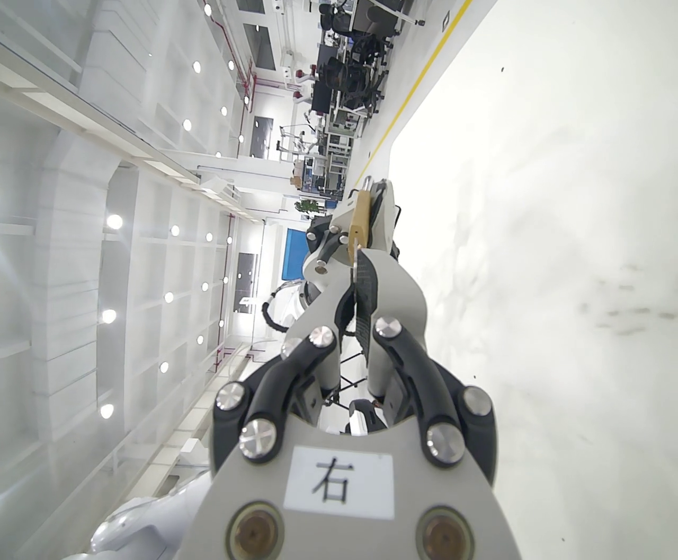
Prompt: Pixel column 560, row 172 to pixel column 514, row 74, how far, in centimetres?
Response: Around 14.2 cm.

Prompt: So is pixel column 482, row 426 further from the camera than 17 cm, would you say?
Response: No.

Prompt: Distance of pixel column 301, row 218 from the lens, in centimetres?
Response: 695.8 cm, roughly.

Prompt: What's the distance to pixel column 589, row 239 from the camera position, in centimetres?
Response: Around 17.5 cm.

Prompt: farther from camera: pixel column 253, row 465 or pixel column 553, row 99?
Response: pixel column 553, row 99

